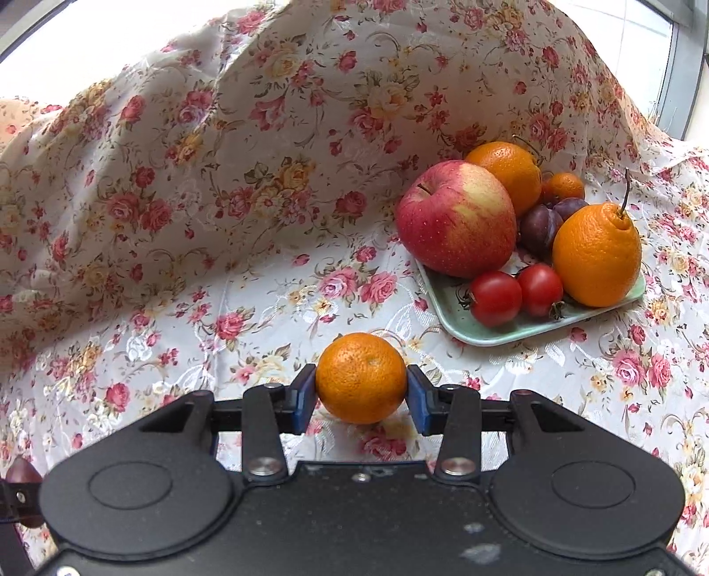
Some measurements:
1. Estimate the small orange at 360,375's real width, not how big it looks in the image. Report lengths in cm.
3 centimeters.
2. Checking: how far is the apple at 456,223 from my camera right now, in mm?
173 millimeters.
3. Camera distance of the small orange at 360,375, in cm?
12 centimeters.
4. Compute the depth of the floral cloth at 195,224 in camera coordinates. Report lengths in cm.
23 centimeters.
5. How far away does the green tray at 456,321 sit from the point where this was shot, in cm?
20 centimeters.
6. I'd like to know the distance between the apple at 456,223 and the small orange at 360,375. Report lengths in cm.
10 centimeters.
